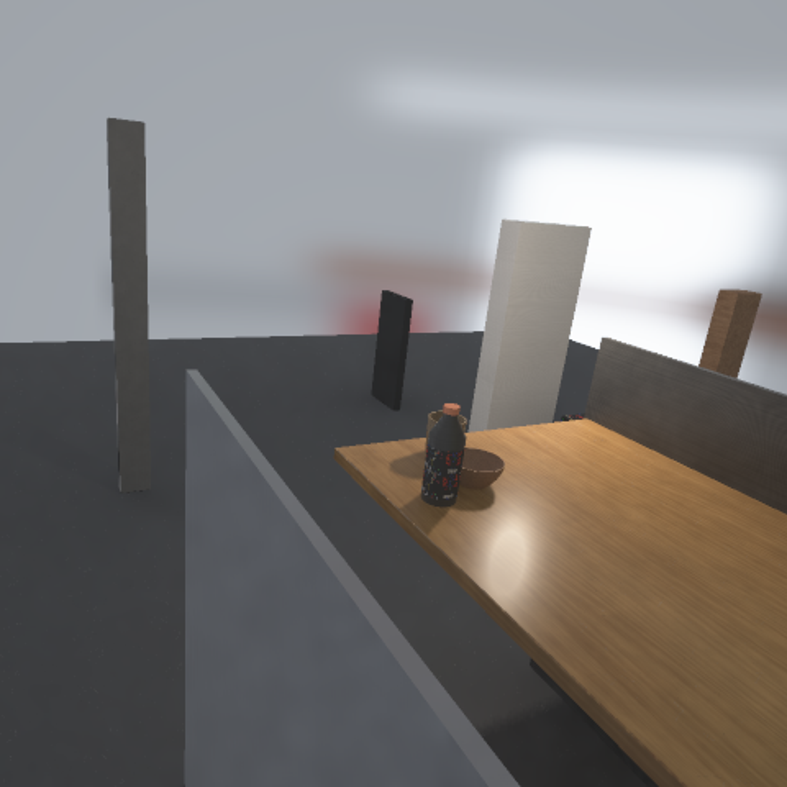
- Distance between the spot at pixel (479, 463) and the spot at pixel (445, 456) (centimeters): 21 cm
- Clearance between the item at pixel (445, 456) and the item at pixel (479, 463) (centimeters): 2 cm
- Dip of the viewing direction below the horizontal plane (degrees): 18°
